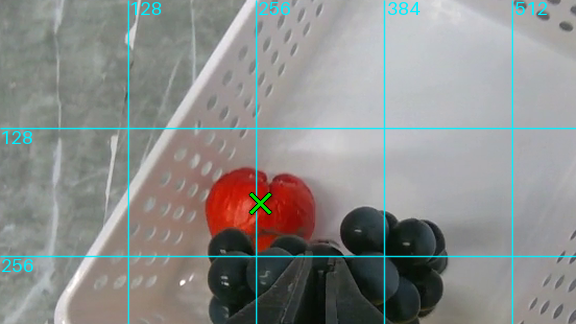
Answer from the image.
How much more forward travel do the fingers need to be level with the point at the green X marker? 0.070 m
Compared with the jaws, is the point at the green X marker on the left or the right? Left
